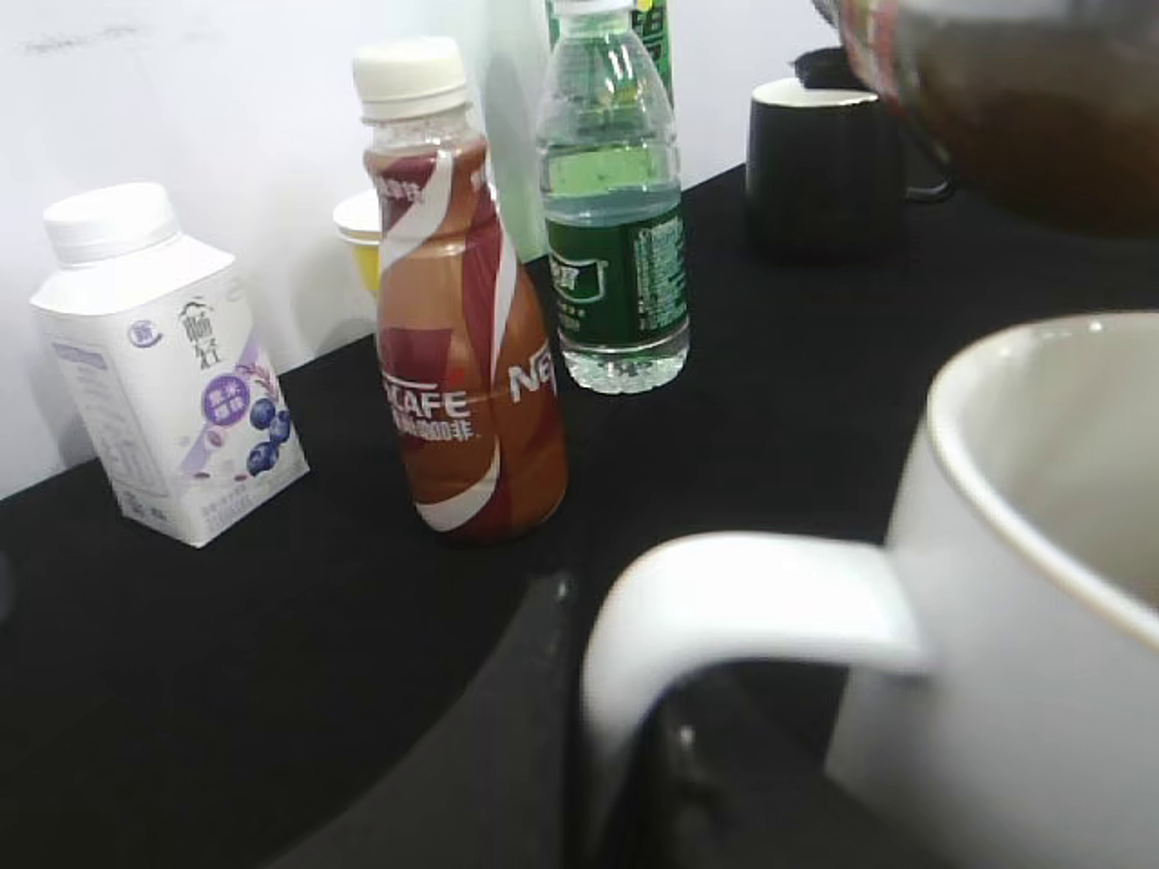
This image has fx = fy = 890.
The image puts the white milk carton seen at (x=165, y=388) at a depth of 307 millimetres.
Edge to edge, the Nescafe bottle seen at (x=460, y=343) spans 48 millimetres.
The width of the white milk carton seen at (x=165, y=388) is 70 millimetres.
The Euclidean distance from the Nescafe bottle seen at (x=460, y=343) to the white milk carton seen at (x=165, y=388) measures 111 millimetres.
The estimate for the length of the white milk carton seen at (x=165, y=388) is 126 millimetres.
Based on the photo, the length of the Nescafe bottle seen at (x=460, y=343) is estimated at 156 millimetres.
